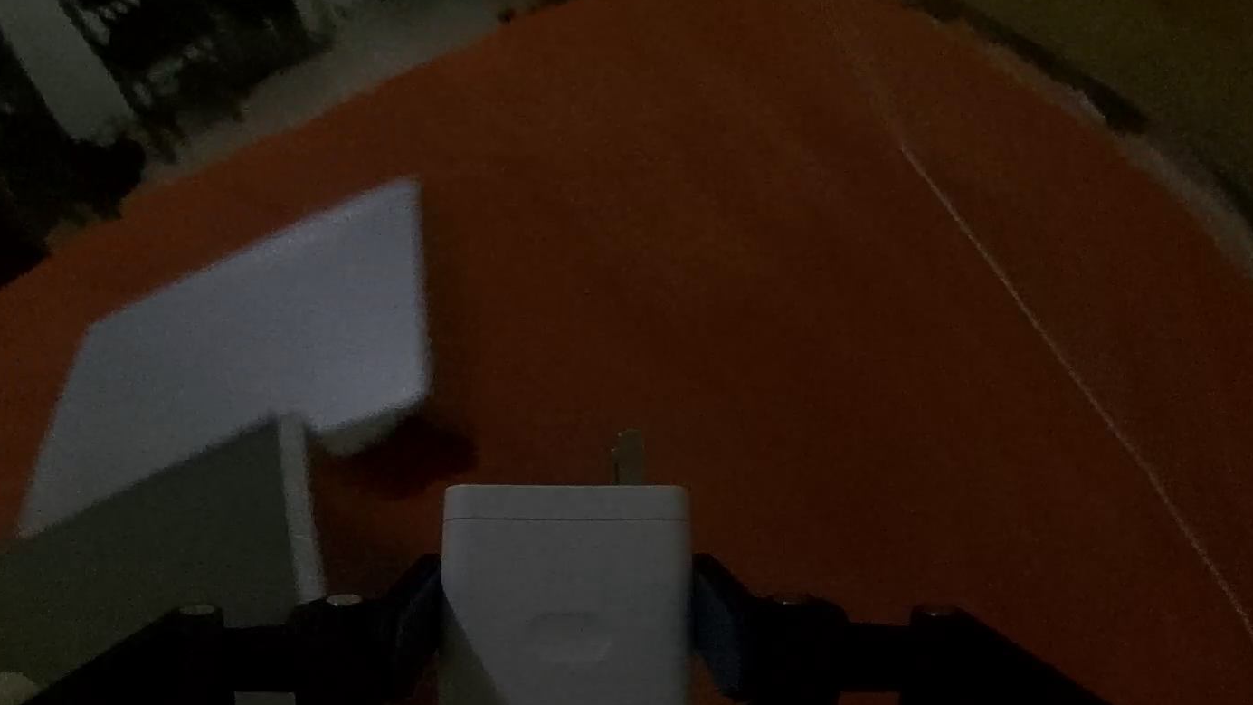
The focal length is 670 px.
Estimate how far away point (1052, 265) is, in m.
0.344
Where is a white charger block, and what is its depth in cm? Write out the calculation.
Location: (566, 586)
Edges: (446, 618), (690, 619)
Size in the image = √((690 − 446)² + (619 − 618)²) = 244 px
Actual size ≈ 4.0 cm
Distance = focal length × actual size ÷ size in the image = 670 × 4.0 ÷ 244 = 11.0 cm
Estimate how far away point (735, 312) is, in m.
0.385
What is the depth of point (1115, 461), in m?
0.257
